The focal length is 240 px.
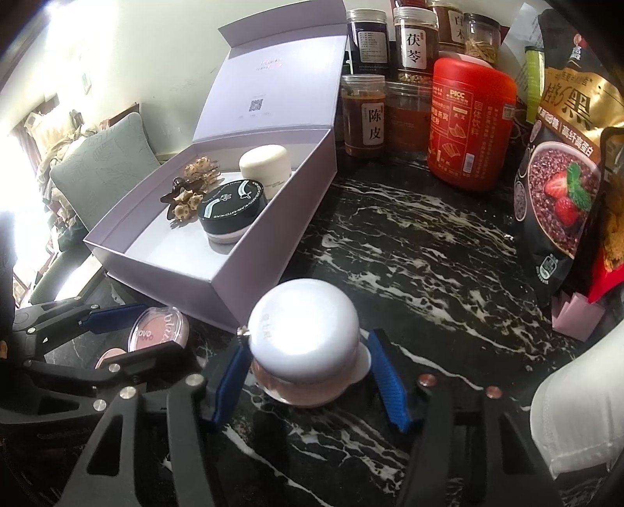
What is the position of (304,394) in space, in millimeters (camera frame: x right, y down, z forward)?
(-2, 58, 102)

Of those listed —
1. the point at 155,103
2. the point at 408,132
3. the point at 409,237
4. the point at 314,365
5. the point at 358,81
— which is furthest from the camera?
the point at 155,103

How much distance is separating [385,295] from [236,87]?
1.174 ft

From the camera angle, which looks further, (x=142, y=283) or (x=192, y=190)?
(x=192, y=190)

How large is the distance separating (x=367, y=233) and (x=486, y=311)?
12.0cm

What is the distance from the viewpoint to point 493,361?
114mm

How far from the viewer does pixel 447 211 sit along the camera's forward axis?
21.2 cm

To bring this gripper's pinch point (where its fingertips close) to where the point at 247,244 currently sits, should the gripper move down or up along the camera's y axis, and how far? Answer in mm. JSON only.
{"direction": "up", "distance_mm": 51}

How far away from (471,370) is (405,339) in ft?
0.165

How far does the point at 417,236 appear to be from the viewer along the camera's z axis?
19.4 cm

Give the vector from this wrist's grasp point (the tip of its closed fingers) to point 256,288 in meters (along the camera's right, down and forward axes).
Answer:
(-0.036, -0.024, 0.023)

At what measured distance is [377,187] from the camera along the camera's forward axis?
0.820ft

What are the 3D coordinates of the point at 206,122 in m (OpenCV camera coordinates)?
(-0.160, -0.228, 0.295)

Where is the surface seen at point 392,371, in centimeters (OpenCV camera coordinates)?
(3.0, 3.7, 7.9)

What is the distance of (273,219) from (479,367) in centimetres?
16.7

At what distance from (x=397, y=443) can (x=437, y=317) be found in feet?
0.281

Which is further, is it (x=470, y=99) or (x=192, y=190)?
(x=192, y=190)

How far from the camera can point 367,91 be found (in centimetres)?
22.9

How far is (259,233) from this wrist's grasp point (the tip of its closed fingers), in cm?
6.8

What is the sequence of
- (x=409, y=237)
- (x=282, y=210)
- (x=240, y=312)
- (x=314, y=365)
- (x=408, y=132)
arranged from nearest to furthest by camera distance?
(x=314, y=365), (x=240, y=312), (x=282, y=210), (x=409, y=237), (x=408, y=132)

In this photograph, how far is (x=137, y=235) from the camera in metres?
0.252

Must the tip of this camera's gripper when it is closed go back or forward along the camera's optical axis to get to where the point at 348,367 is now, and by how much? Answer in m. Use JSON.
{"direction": "back", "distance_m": 0.024}

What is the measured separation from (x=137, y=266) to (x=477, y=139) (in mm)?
329

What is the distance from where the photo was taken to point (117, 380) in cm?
8.2

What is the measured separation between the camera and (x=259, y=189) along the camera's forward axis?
0.208m

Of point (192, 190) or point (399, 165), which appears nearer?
point (192, 190)

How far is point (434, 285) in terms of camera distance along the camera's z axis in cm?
16.0
